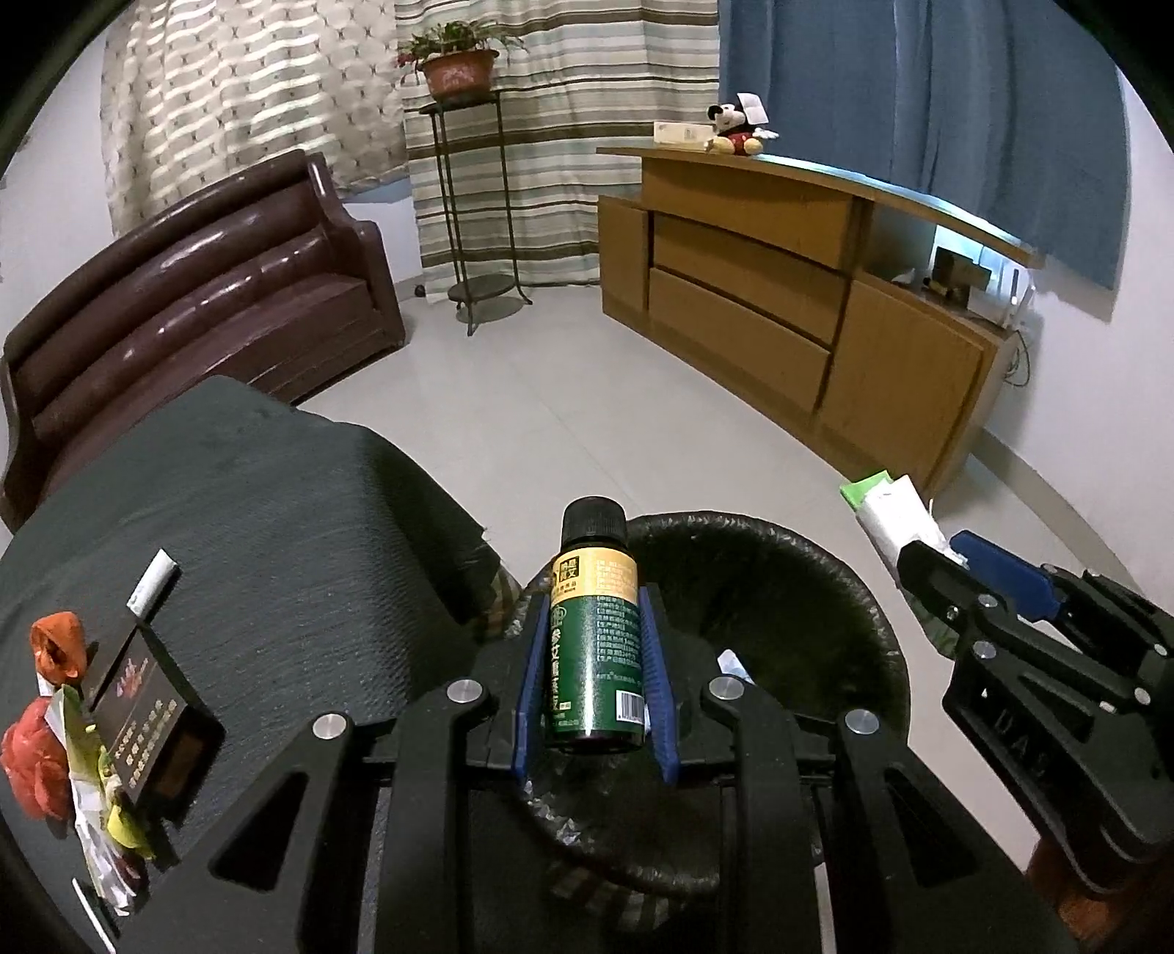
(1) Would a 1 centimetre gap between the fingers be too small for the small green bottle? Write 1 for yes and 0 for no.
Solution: 1
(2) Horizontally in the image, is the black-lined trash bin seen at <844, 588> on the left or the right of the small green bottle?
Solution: right
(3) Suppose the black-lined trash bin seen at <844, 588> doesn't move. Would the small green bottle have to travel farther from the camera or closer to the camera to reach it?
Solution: farther
